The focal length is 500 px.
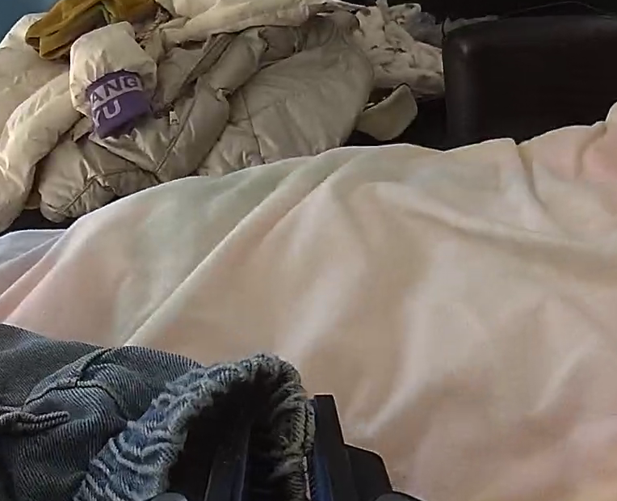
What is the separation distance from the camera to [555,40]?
19.83 inches

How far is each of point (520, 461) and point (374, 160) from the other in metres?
0.201

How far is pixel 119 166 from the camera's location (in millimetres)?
667

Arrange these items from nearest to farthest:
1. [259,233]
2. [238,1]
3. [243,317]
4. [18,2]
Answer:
[243,317]
[259,233]
[238,1]
[18,2]

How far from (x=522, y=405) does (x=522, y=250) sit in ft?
0.243

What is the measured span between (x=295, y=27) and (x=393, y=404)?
2.106 ft

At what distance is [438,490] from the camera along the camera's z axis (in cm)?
13.4

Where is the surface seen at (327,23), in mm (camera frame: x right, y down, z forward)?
(33, -347, 703)

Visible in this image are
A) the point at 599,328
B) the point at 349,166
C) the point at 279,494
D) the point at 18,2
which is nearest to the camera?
the point at 279,494

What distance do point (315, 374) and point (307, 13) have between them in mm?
608

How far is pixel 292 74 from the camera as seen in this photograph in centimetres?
68.5

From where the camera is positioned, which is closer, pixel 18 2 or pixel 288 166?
pixel 288 166

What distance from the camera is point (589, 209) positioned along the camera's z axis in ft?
0.685

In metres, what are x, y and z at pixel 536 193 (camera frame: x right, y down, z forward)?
(0.117, -0.030, 0.234)

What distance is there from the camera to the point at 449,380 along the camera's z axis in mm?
161

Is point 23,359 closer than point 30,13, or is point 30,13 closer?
point 23,359

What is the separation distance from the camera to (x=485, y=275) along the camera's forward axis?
191 mm

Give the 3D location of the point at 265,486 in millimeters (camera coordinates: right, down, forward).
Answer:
(-9, 51, 98)

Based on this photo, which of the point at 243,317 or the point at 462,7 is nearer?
the point at 243,317

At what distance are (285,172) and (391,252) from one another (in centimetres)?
10.8

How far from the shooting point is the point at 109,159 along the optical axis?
2.181ft

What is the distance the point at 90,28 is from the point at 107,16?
0.036 m

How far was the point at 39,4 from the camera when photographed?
0.954 metres
